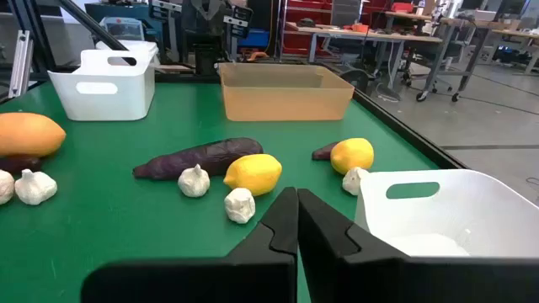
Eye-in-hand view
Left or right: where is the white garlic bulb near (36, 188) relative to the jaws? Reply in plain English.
Relative to the end effector, the white garlic bulb near (36, 188) falls on the left.

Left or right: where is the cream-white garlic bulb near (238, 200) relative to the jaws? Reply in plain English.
Relative to the end effector, the cream-white garlic bulb near (238, 200) falls on the left.

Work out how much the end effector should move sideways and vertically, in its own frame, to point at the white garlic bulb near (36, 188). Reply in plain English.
To line the gripper up with the white garlic bulb near (36, 188) in its own frame, it should move 25.6 cm to the left and 7.8 cm down.

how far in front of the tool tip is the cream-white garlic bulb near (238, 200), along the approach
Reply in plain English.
The along-axis distance from the fingertips to the cream-white garlic bulb near (238, 200) works out to 14.6 cm.

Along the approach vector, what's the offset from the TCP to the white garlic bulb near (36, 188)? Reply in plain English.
For the fingertips to be even with the white garlic bulb near (36, 188), the arm must advance 15.4 cm.

